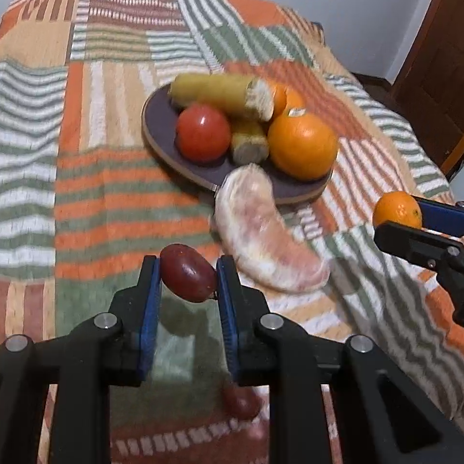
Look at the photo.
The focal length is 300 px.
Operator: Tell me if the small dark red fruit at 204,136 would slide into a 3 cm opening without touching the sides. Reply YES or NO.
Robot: NO.
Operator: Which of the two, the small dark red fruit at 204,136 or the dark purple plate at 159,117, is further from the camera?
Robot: The dark purple plate lies farther out.
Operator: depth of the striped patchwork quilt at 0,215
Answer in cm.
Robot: Approximately 19.4 cm.
